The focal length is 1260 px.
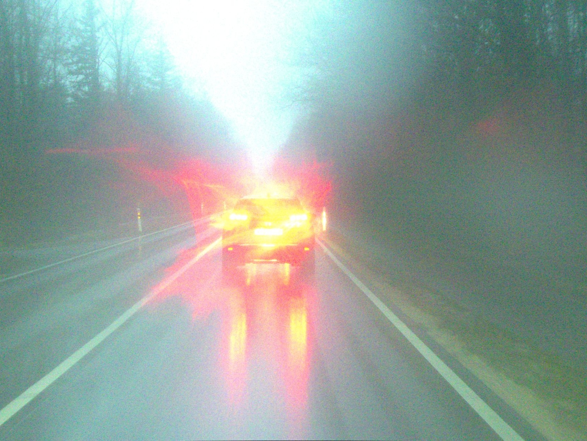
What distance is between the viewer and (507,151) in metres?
49.8

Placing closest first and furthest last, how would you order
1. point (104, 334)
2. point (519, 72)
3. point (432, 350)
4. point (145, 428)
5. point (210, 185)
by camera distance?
1. point (145, 428)
2. point (432, 350)
3. point (104, 334)
4. point (210, 185)
5. point (519, 72)

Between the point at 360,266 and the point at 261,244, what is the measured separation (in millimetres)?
1833

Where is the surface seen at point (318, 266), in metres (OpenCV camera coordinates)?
(0.44, 0.81, 22.47)

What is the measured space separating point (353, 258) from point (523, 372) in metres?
11.6

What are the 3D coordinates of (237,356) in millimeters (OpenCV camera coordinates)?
(-994, 2417, 22501)

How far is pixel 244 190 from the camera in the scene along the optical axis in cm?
2243

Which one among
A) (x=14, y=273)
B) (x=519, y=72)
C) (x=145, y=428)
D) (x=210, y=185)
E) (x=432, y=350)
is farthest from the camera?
(x=519, y=72)

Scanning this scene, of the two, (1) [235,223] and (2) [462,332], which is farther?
(1) [235,223]

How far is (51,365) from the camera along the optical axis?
10503mm

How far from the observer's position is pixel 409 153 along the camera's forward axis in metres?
75.0

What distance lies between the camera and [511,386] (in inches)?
406

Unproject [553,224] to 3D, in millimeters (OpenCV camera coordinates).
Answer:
(7884, 121, 38137)

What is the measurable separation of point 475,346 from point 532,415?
3759 millimetres

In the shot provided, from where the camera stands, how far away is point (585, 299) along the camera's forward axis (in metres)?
21.0

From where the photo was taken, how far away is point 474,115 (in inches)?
1965

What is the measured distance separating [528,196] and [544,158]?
2.46m

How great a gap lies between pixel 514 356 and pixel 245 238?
10.7m

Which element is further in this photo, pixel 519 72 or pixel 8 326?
pixel 519 72

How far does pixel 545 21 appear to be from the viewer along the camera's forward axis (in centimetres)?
3784

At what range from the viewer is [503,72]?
38.3 meters

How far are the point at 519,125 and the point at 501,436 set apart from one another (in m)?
32.1

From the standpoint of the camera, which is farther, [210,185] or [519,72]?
[519,72]
